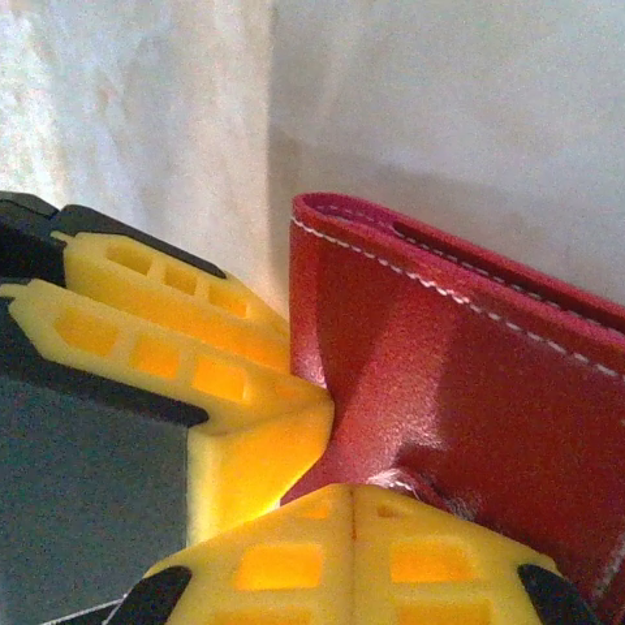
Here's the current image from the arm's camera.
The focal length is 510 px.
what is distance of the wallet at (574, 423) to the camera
6.4 centimeters
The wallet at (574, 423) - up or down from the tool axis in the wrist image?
up
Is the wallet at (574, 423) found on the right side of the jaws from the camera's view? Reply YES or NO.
YES
